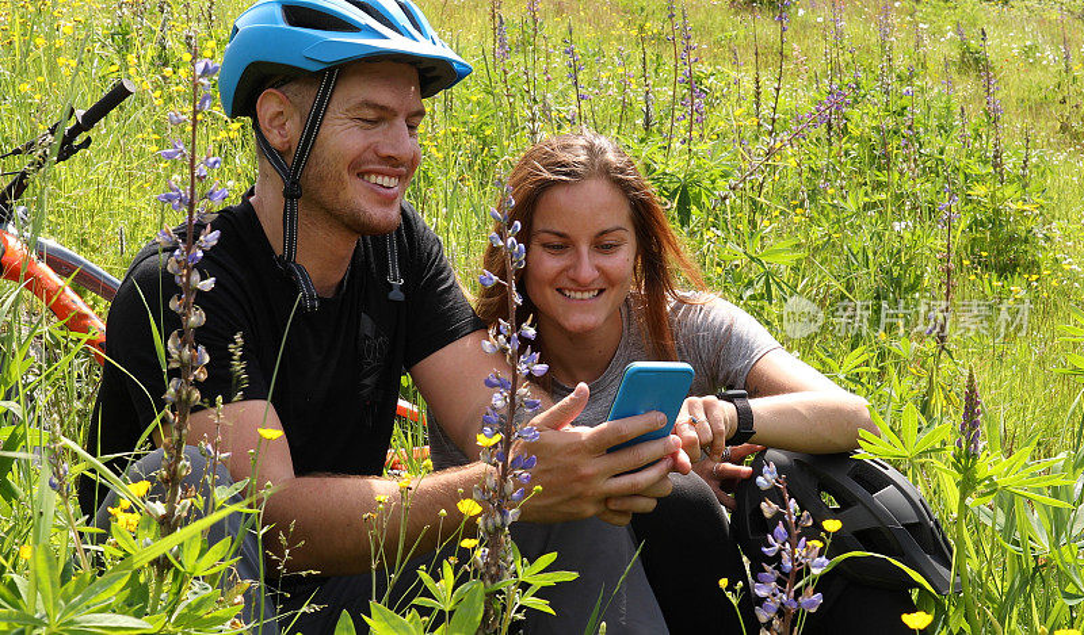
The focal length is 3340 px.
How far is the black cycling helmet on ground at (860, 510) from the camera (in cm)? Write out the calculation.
Edges: (731, 517), (952, 546)
Physical size ≈ 21.0 cm
Size in the image = √((952 - 731)² + (546 - 517)²) = 223 px
Depth = focal length · physical size / size in the image = 3340 · 21.0 / 223 = 314.5 cm
